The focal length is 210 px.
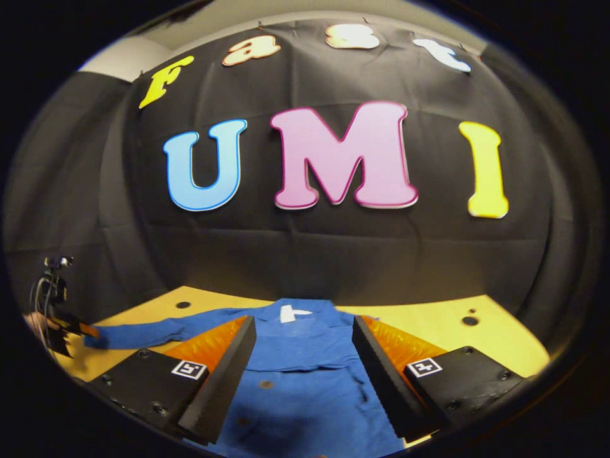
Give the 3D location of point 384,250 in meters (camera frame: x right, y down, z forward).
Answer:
(0.199, 0.062, 0.483)

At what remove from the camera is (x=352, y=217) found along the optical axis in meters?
0.480

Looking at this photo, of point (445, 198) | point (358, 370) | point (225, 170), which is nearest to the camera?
point (358, 370)

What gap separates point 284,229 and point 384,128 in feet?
1.279

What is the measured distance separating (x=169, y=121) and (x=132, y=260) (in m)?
0.624

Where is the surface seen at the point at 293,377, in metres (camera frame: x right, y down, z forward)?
(-0.017, 0.285, 0.258)

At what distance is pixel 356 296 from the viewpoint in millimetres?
536

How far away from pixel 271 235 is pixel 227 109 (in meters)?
0.457

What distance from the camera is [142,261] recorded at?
2.031ft

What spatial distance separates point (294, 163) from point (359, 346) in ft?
1.511

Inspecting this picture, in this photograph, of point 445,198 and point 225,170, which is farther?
point 225,170

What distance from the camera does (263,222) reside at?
536mm

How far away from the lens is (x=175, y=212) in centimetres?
58.3

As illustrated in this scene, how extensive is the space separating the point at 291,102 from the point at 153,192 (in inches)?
22.73

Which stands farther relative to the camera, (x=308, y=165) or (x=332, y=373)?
(x=308, y=165)

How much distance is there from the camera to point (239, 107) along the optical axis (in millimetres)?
478

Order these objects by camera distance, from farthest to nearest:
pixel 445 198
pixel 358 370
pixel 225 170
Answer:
pixel 225 170, pixel 445 198, pixel 358 370

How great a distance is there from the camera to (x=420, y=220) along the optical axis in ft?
1.446

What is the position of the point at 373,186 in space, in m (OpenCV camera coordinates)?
(0.161, -0.112, 0.446)

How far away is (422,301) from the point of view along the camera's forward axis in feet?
1.619

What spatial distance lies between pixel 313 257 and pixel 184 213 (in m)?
0.438

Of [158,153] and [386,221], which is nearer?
[386,221]

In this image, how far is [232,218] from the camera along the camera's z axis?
1.804 ft
